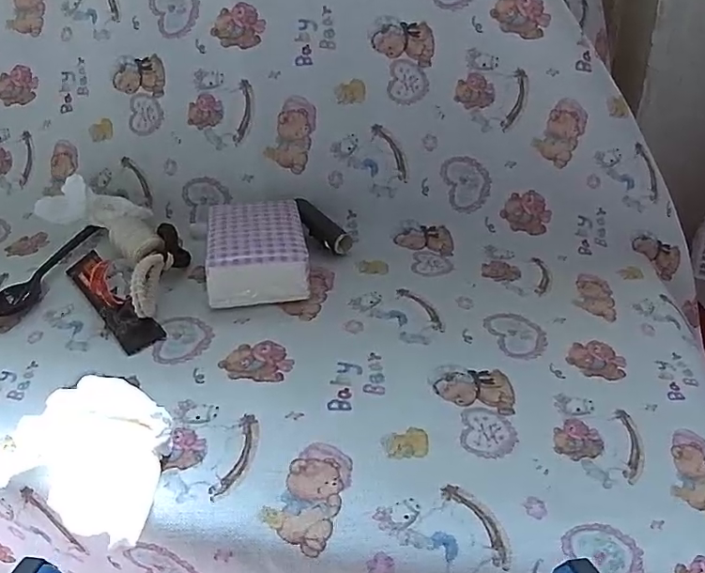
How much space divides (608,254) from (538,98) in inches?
4.48

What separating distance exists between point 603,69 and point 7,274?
0.394 metres

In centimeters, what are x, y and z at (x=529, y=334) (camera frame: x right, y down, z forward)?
(9.2, 2.3, 29.0)

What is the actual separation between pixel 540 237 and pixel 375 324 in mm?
148

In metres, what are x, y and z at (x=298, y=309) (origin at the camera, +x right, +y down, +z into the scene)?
(-0.028, 0.012, 0.299)

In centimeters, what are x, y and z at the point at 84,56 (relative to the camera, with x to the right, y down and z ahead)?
(-17.7, -16.6, 34.5)

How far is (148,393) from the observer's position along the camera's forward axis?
24.3cm

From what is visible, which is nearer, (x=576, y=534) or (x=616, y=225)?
(x=576, y=534)

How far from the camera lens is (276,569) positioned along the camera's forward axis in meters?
0.184

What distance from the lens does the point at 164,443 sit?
0.216 meters

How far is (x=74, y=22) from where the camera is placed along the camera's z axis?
0.336 m

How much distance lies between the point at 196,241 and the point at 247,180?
0.052 metres

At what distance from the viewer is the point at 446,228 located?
36.9cm

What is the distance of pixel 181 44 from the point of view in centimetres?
33.9

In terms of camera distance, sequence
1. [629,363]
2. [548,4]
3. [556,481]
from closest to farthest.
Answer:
1. [556,481]
2. [629,363]
3. [548,4]

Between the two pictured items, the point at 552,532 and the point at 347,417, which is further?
the point at 347,417

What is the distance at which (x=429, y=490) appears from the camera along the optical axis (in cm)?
20.5

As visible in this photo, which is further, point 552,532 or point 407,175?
point 407,175

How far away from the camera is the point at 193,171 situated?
14.54 inches

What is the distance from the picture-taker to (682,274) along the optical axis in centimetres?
36.1

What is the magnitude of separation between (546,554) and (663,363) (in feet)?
0.488

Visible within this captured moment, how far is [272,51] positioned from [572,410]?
0.877 ft

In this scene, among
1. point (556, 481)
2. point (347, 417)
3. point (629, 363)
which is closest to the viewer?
point (556, 481)
